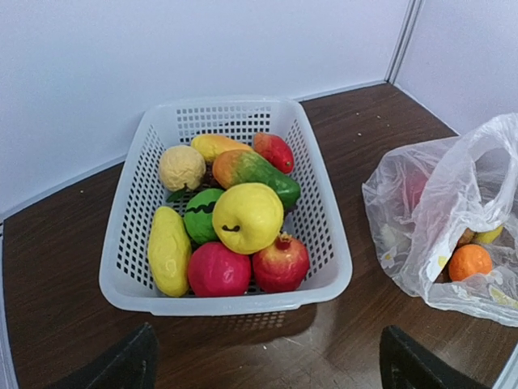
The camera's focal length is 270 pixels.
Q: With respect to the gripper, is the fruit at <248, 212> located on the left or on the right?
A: Left
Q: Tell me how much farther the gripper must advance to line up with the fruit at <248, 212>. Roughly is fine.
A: Approximately 0.17 m
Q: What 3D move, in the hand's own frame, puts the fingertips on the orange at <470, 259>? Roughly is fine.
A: Right: 0.31 m / down: 0.13 m / forward: 0.21 m
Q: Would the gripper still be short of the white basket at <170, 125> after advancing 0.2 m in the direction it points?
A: Yes
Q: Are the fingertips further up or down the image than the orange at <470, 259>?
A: Down
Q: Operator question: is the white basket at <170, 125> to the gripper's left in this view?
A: Yes
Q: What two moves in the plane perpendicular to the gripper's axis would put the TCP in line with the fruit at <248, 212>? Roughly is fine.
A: Left: 0.02 m / down: 0.03 m
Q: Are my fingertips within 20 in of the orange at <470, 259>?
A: Yes
